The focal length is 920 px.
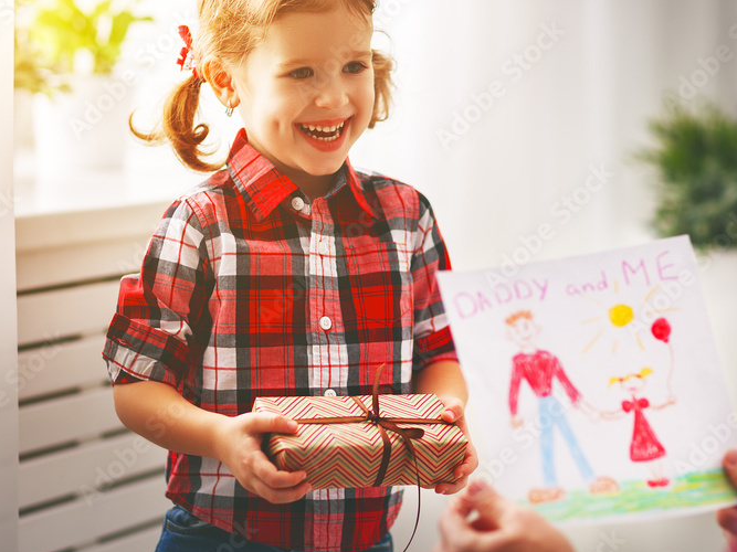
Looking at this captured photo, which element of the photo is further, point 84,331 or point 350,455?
point 84,331

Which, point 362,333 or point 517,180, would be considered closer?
point 362,333

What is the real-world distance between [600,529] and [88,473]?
87cm

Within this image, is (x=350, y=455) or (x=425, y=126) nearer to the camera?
(x=350, y=455)

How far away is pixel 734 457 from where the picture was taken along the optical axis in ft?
2.95

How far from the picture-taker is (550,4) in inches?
60.4

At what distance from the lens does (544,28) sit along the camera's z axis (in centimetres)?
152

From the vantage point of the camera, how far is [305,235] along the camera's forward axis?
3.28 ft

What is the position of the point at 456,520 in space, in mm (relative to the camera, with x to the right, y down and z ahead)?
(76, 210, 789)

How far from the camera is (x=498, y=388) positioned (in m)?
0.99

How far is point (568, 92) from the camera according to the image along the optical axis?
61.9 inches

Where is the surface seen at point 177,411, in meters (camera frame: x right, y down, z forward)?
(-0.19, 0.13, 0.92)

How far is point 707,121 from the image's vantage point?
164 centimetres

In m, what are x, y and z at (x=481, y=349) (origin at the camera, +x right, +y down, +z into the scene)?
(0.12, 0.08, 0.99)

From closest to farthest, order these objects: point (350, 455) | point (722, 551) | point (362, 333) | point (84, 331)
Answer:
point (350, 455), point (362, 333), point (84, 331), point (722, 551)

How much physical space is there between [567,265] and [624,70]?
789mm

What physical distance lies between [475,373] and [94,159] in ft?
2.61

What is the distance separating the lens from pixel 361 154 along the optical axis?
1450mm

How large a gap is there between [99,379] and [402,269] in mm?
564

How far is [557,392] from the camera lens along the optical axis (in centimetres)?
100

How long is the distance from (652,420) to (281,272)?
0.43 meters

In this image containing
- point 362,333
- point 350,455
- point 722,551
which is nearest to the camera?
point 350,455

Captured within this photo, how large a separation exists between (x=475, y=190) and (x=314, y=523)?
0.70 meters
